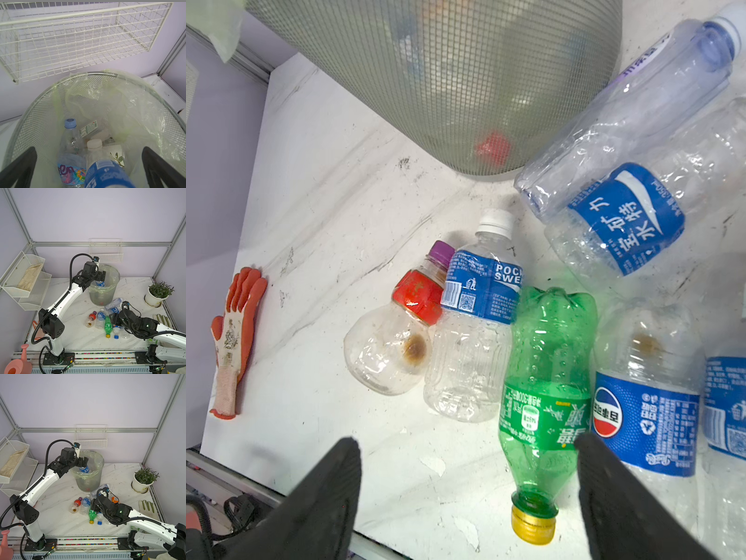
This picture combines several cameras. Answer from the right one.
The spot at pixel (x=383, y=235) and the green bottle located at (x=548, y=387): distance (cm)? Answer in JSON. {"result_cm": 27.3}
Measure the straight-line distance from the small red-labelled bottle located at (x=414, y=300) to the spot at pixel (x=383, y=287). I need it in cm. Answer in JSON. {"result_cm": 10.6}
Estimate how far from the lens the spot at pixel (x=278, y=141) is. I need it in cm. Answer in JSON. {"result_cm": 58.9}
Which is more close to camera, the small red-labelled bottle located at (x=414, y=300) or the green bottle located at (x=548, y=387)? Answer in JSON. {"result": "green bottle"}
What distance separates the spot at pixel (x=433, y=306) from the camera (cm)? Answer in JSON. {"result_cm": 29.2}
